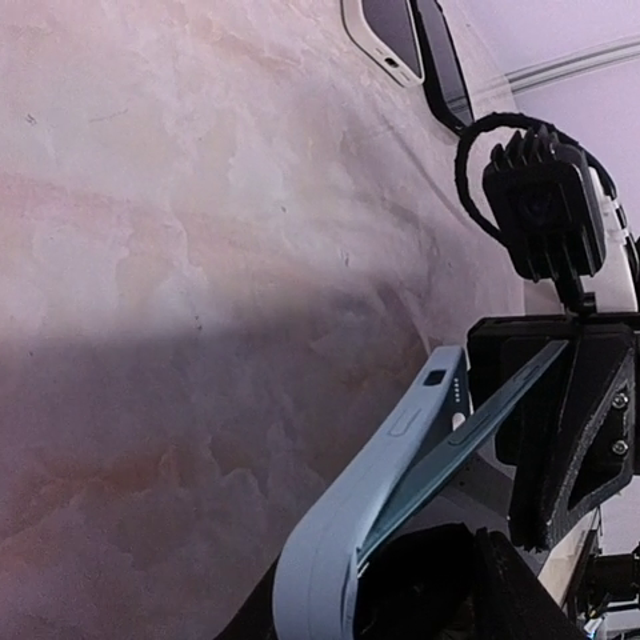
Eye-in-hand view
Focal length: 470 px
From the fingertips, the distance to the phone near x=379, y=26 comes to 0.259 metres.
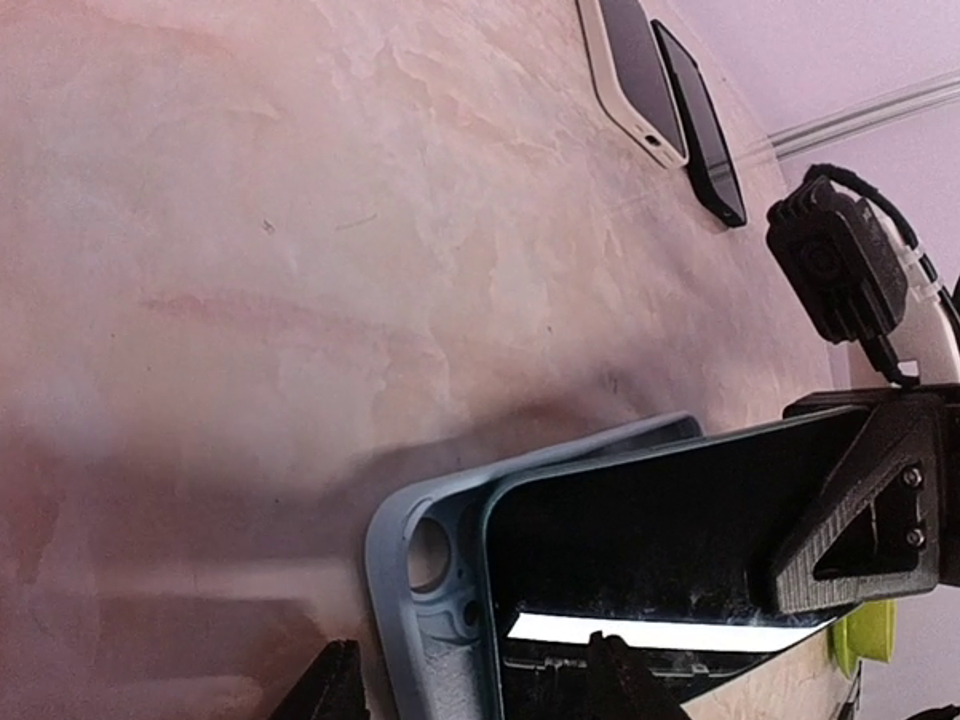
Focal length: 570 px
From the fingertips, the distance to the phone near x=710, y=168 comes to 0.316 metres.
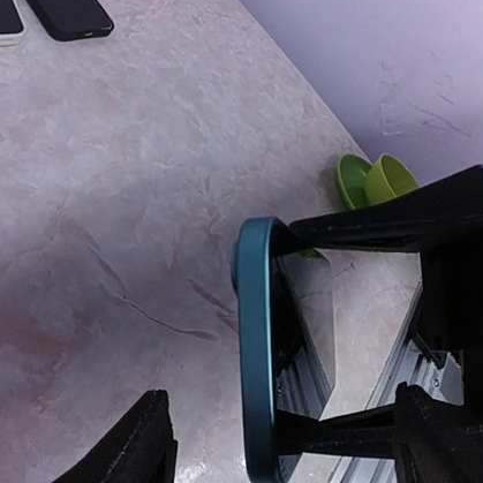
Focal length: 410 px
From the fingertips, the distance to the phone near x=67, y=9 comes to 0.387 metres.
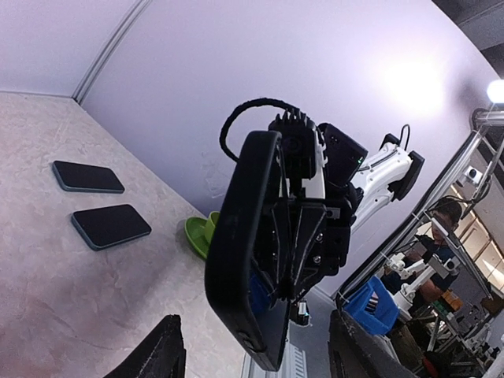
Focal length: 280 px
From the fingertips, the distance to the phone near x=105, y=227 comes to 0.360 metres.
